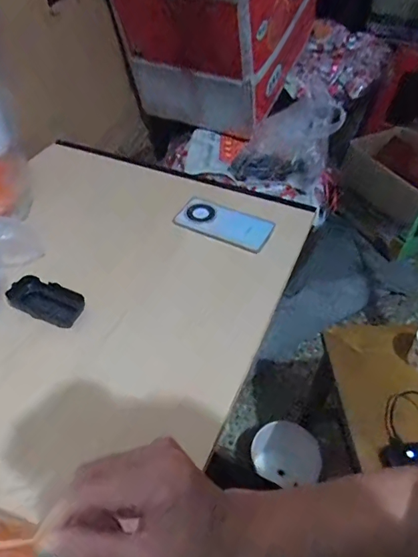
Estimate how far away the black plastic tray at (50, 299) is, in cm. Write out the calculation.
Opposite edges: (9, 287), (81, 314)
Real span ≈ 11.4 cm
Apparent span = √((81 - 9)² + (314 - 287)²) = 77 px
Focal length ≈ 440 px
Depth = focal length × real span / apparent span = 440 × 11.4 / 77 = 65.1 cm
